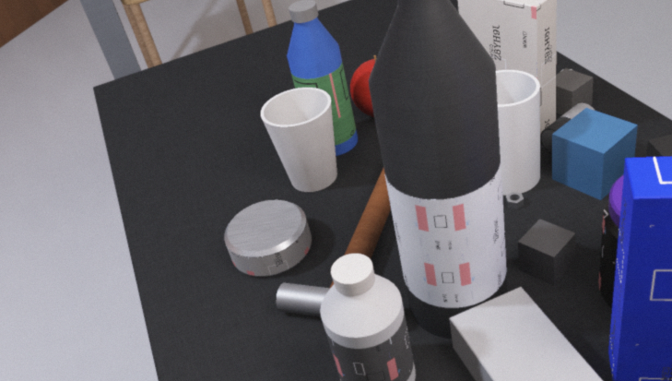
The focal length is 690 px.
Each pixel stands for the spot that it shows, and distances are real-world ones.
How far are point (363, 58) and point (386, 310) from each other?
0.58 meters

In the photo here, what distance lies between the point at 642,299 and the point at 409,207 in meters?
0.17

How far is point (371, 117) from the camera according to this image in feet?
2.88

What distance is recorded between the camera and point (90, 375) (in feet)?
4.89

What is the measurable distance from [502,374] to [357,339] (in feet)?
0.36

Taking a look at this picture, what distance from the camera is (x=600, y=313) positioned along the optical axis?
57.3cm

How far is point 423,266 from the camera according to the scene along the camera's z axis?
538 mm

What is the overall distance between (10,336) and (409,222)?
56.03 inches

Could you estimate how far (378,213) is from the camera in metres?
0.69

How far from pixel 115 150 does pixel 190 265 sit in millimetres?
289

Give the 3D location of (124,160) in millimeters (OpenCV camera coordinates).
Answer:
(-277, -39, 910)

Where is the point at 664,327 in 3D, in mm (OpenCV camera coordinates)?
(222, 93, 459)

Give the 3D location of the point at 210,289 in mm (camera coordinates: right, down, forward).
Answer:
(-125, 98, 688)

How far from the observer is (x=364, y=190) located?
76.5 cm

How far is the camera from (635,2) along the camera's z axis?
233.7 cm

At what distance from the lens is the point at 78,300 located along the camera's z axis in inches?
66.45

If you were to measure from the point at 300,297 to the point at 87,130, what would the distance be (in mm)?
1938

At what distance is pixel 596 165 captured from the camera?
65.9 cm
